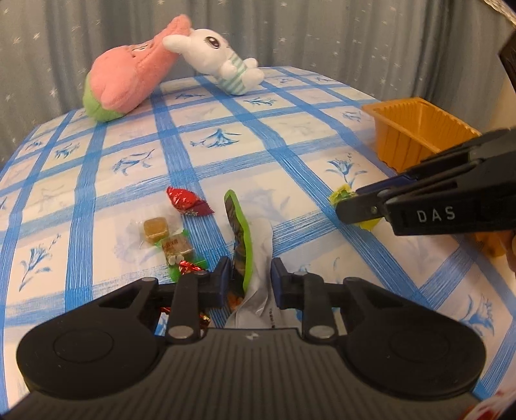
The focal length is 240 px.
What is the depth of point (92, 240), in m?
0.181
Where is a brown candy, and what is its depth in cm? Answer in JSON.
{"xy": [155, 228], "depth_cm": 18.4}
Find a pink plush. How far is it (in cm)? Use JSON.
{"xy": [129, 69], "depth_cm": 30.9}
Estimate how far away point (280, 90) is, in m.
0.453
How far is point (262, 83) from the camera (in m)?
0.491
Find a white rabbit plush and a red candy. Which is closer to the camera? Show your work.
White rabbit plush: at (223, 60), depth ≈ 36.0 cm
Red candy: at (185, 200), depth ≈ 19.3 cm
Depths: 19.3 < 36.0
Closer: red candy
